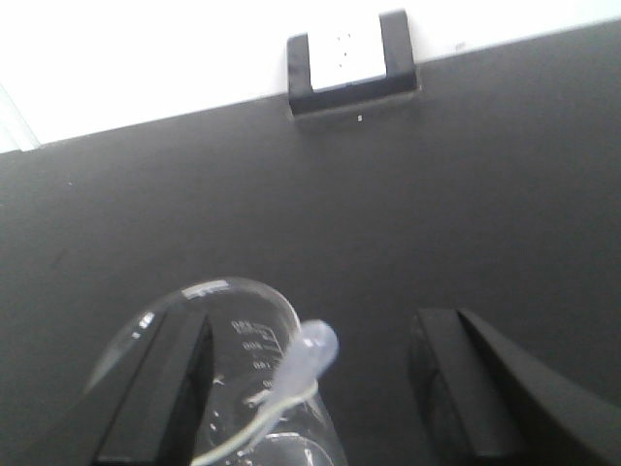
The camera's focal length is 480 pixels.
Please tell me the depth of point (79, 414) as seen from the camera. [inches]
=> Roughly 3.1 inches.
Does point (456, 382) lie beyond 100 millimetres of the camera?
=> No.
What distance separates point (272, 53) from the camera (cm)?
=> Roughly 61.7 centimetres.
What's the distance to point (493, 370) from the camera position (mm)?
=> Roughly 88 millimetres.
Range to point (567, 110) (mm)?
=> Roughly 423 millimetres.
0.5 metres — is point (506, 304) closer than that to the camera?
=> Yes.
